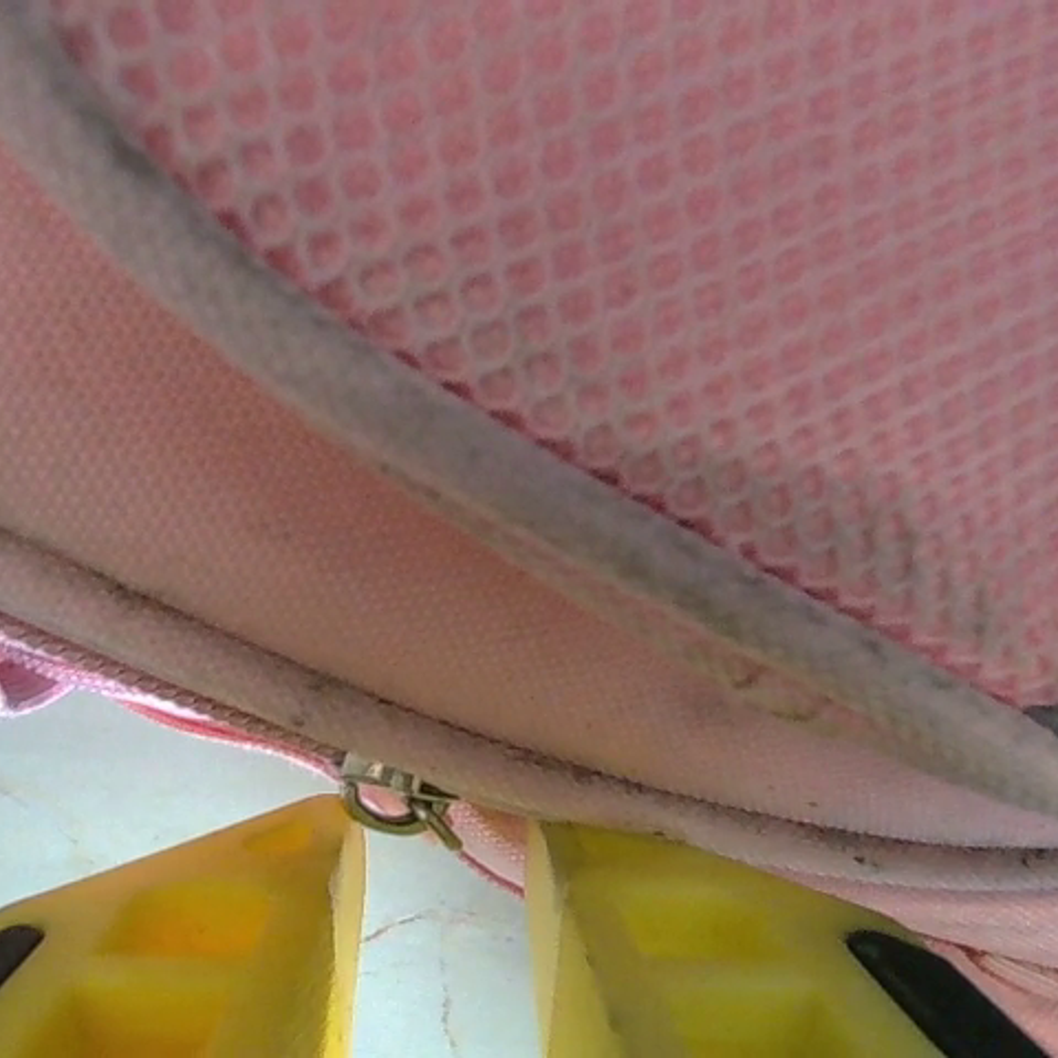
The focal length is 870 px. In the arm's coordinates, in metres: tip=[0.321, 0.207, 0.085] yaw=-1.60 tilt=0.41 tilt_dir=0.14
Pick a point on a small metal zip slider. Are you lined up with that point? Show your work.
Small metal zip slider: pixel (428, 803)
Where the gripper would land: (448, 839)
Offset right in the picture ~ -0.001 m
Offset up in the picture ~ 0.007 m
Picture right, in the arm's axes = (cos(yaw), sin(yaw)) = (cos(-1.60), sin(-1.60)) = (-0.029, -1.000)
Picture up, in the arm's axes = (-sin(yaw), cos(yaw)) = (1.000, -0.029)
Move = offset right * picture right + offset up * picture up = -0.001 * (-0.029, -1.000) + 0.007 * (1.000, -0.029) = (0.007, 0.001) m
New position = tip + move = (0.321, 0.207) + (0.007, 0.001) = (0.328, 0.208) m
Length of the move = sqrt(0.007**2 + 0.001**2) = 0.007 m
Lined up (within 0.02 m)? 0.007 < 0.02, so yes
